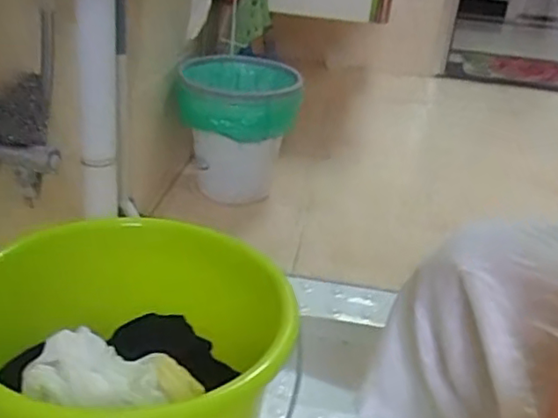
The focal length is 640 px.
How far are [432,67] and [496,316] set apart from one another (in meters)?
2.147

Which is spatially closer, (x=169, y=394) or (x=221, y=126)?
(x=169, y=394)

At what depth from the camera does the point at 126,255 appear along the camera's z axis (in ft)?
2.342

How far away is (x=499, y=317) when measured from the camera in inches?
16.24

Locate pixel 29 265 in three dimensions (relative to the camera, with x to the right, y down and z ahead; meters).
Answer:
(-0.248, 0.056, 0.632)

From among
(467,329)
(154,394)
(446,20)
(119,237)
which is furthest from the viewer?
(446,20)

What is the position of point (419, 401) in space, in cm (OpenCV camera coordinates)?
(11.6, 15.9, 52.4)

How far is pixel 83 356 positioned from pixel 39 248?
0.444 feet

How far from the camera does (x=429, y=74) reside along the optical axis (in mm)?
2421

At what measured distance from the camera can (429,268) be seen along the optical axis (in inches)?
18.67

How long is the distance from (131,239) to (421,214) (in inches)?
33.88

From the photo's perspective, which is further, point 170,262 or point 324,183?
point 324,183

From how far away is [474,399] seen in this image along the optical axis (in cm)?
43.2

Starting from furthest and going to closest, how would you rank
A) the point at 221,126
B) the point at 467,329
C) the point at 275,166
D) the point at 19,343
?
the point at 275,166, the point at 221,126, the point at 19,343, the point at 467,329

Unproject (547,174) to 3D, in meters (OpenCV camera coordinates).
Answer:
(0.788, -0.102, 1.874)

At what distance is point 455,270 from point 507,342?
6.2 centimetres

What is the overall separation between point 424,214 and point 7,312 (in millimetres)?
1005

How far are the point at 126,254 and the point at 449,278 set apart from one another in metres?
0.394

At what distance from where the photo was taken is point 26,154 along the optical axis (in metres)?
0.699

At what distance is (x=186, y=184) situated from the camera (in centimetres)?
134.6

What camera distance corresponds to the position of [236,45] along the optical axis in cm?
145.2

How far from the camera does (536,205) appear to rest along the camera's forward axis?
179.9cm

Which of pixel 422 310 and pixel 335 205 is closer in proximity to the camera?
pixel 422 310
